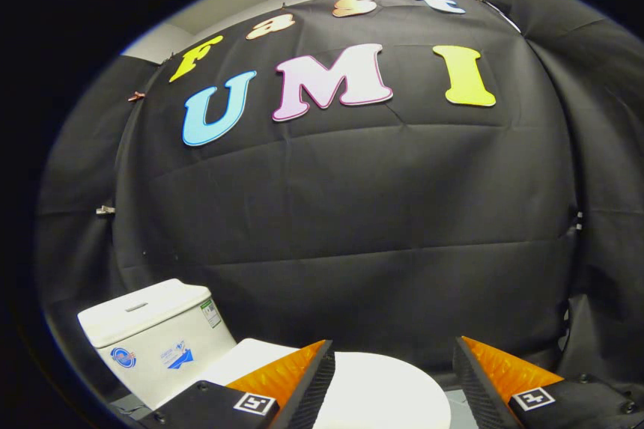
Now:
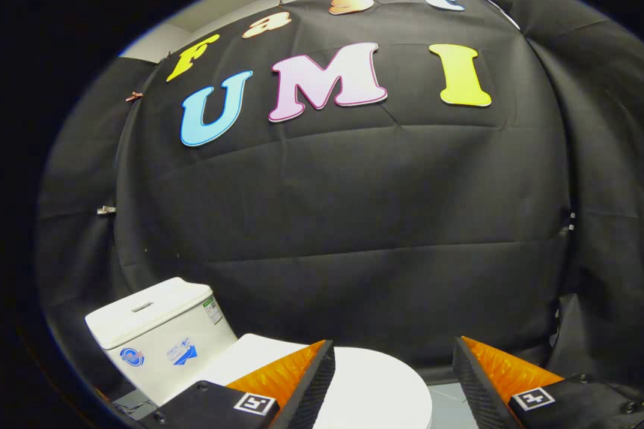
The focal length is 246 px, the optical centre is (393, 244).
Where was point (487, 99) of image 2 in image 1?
[491, 99]
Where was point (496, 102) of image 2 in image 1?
[501, 102]
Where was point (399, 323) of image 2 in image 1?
[406, 328]
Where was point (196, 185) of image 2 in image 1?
[197, 185]
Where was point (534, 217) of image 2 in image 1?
[541, 216]
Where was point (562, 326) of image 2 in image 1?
[572, 328]
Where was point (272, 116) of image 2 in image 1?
[276, 115]
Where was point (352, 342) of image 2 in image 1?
[358, 347]
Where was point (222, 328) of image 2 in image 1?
[221, 332]
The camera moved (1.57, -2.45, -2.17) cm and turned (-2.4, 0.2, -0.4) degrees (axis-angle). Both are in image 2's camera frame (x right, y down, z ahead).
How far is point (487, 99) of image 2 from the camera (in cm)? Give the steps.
Same point in image 1: (491, 99)
Lens distortion: too large to triangulate
Depth by eye ≈ 58.5 cm
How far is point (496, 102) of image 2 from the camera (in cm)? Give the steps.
Same point in image 1: (501, 102)
Lens distortion: too large to triangulate
Depth by eye ≈ 58.8 cm
